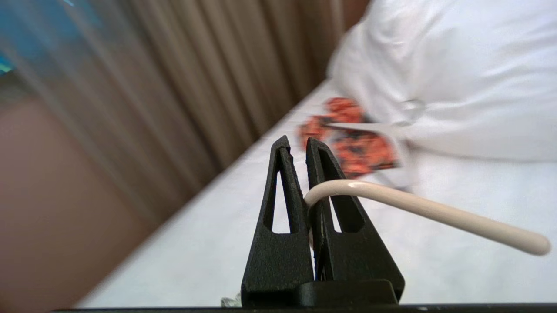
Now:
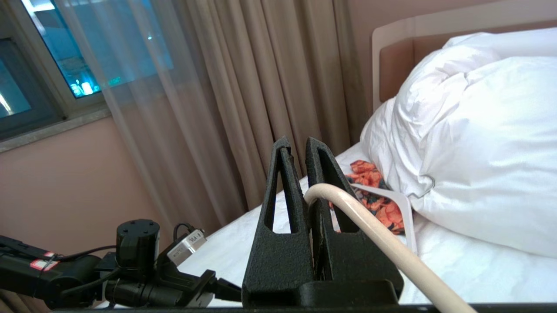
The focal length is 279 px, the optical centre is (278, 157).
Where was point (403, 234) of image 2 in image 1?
[397, 166]
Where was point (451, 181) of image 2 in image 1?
[441, 101]
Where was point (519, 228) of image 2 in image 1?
[516, 138]
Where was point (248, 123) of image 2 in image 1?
[205, 78]
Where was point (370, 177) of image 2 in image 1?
[352, 113]
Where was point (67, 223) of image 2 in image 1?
[18, 227]
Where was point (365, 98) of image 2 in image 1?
[326, 31]
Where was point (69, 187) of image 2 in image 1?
[6, 186]
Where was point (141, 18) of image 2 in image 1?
out of view
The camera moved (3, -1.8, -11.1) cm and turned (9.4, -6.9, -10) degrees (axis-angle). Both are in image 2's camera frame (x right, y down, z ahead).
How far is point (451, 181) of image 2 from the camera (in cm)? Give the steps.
In image 1: (441, 101)
Lens distortion: small
Corrected for the turn = (441, 101) rotated by (-9.4, 6.9, 10) degrees = (491, 179)
Disparity in x = 491 − 451 = 40 px
Pixels from centre = 491 − 278 = 213 px
Depth = (focal length × move right − pixels from centre × move ahead) ÷ disparity = (279 × 3 − 213 × (-11.1)) ÷ 40 = (837 − (-2364.3)) ÷ 40 = 3201.3 ÷ 40 = 80.0 cm
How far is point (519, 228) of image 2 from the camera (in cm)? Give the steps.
In image 1: (516, 138)
Lens distortion: small
Corrected for the turn = (516, 138) rotated by (-9.4, 6.9, 10) degrees = (581, 235)
Disparity in x = 581 − 519 = 62 px
Pixels from centre = 581 − 278 = 303 px
Depth = (focal length × move right − pixels from centre × move ahead) ÷ disparity = (279 × 3 − 303 × (-11.1)) ÷ 62 = (837 − (-3363.3)) ÷ 62 = 4200.3 ÷ 62 = 67.7 cm
